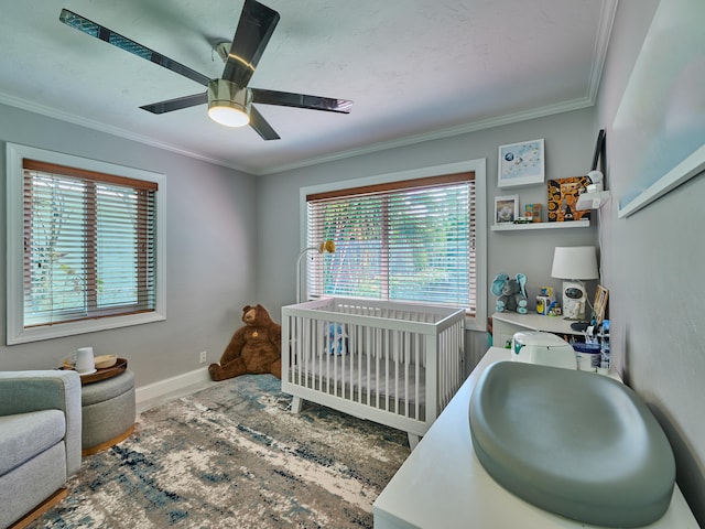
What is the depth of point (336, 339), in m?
2.38
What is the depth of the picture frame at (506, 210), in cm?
237.7
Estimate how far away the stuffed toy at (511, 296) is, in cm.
230.7
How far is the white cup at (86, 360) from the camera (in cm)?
210.4
